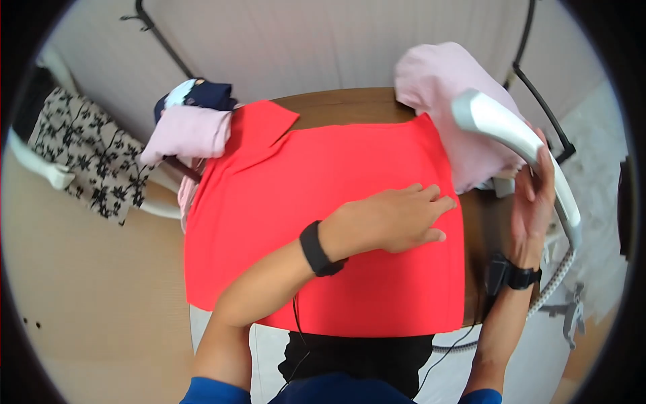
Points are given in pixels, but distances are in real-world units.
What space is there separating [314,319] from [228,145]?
0.445 metres

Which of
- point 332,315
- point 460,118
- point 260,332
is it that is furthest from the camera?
point 260,332

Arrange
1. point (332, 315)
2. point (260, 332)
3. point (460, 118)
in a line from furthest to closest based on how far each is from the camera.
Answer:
point (260, 332)
point (332, 315)
point (460, 118)

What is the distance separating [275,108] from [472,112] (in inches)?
17.73

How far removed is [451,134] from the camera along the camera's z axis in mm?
276

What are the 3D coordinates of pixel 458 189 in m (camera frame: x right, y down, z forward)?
(0.251, -0.033, 0.308)

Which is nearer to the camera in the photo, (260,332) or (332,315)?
(332,315)

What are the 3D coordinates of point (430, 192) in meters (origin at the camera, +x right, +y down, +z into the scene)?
(0.155, -0.021, 0.253)

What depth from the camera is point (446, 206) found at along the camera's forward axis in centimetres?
23.7

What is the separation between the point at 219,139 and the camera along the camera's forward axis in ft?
1.244

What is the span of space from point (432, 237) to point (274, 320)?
28.3cm

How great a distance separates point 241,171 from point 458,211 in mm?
440

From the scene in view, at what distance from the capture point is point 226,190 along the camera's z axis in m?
0.419

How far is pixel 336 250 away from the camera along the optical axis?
0.655 ft

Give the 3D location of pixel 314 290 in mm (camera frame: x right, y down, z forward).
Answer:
(-5, 136, 325)

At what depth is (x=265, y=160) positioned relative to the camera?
41.6 cm

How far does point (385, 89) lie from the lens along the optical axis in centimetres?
41.4

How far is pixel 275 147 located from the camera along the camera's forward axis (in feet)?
1.388

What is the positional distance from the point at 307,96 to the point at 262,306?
461 millimetres

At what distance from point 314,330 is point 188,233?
0.346m

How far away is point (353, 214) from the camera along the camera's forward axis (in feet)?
0.686
